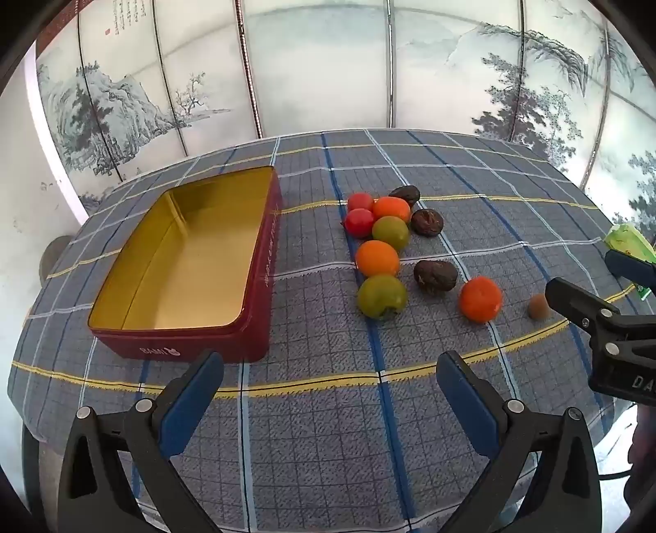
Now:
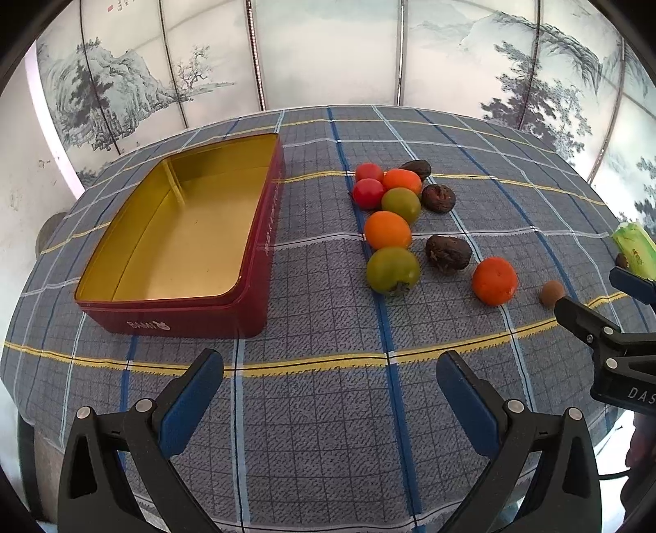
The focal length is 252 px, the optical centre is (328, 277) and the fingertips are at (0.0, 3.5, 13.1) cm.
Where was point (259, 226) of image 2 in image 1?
[259, 257]
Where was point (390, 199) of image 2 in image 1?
[380, 227]
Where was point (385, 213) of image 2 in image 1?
[375, 242]
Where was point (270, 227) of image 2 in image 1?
[269, 259]
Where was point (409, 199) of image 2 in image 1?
[398, 227]
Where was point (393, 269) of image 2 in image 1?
[382, 295]
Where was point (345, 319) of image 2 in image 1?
[340, 342]
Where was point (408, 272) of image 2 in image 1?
[396, 298]
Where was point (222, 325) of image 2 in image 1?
[228, 351]
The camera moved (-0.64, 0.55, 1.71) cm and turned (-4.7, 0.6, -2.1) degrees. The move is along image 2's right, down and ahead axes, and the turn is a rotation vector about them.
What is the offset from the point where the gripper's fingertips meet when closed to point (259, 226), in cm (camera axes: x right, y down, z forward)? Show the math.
Same point in image 1: (259, 257)
Lens distortion: too large to triangulate
Depth ≈ 16.5 cm
Right of the camera ≈ -4.7 cm
Down from the camera ≈ -3.5 cm
From the fingertips = (right, down, depth) − fingertips = (-4.7, -3.5, 16.5) − (0.0, 3.5, 13.1) = (-4.7, -7.0, 3.4) cm
Would the fingertips close on that exact spot? no
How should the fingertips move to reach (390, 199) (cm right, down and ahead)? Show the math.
Same point in image 1: (380, 227)
Lens distortion: too large to triangulate
Depth ≈ 20.7 cm
Right of the camera ≈ 5.4 cm
Down from the camera ≈ -6.8 cm
From the fingertips = (right, down, depth) − fingertips = (5.4, -6.8, 20.7) − (0.0, 3.5, 13.1) = (5.4, -10.3, 7.6) cm
Would the fingertips close on that exact spot? no
